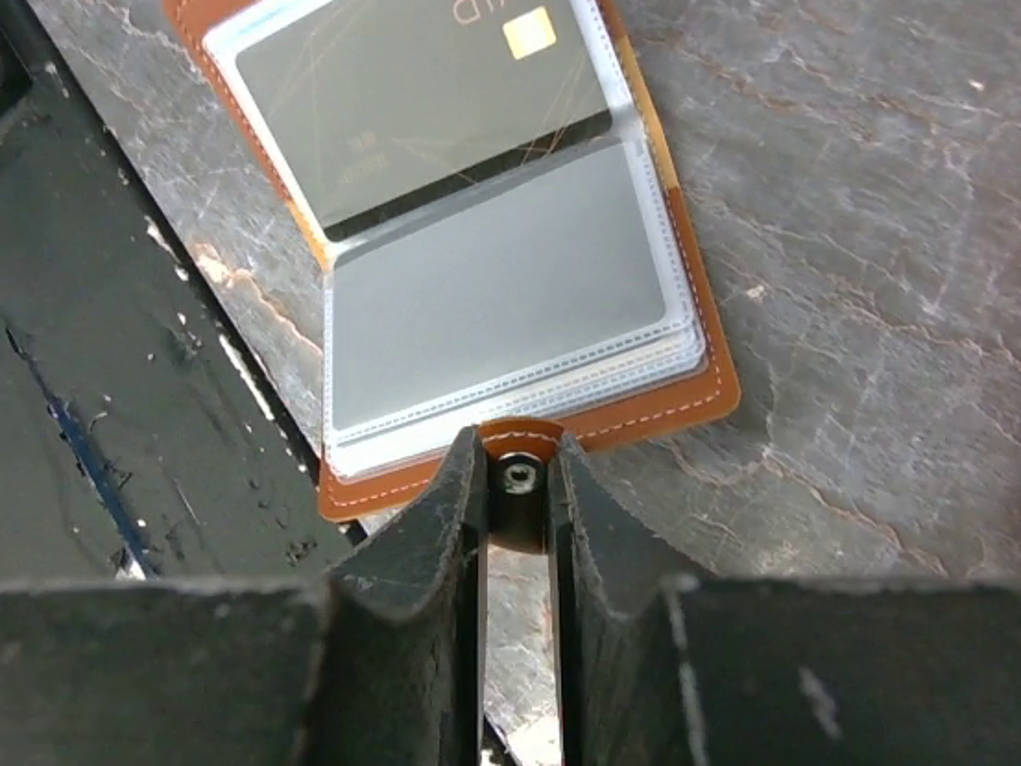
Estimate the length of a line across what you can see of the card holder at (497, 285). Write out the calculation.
True size ≈ 10.1 cm
Edge pixels: (301, 230), (658, 120)
Size in the image = √((658 - 301)² + (230 - 120)²) = 374 px
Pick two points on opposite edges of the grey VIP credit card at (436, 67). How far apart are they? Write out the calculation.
True size ≈ 8.4 cm
Edge pixels: (271, 133), (573, 14)
Size in the image = √((573 - 271)² + (133 - 14)²) = 325 px
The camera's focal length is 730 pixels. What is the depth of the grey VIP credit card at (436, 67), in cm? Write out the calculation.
Depth = focal length × true size / size in the image = 730 × 8.4 / 325 = 18.9 cm
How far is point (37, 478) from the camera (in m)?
0.228
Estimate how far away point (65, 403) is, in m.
0.229
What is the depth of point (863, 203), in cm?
18.1
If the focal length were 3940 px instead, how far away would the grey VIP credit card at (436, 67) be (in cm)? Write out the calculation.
Depth = focal length × true size / size in the image = 3940 × 8.4 / 325 = 101.8 cm
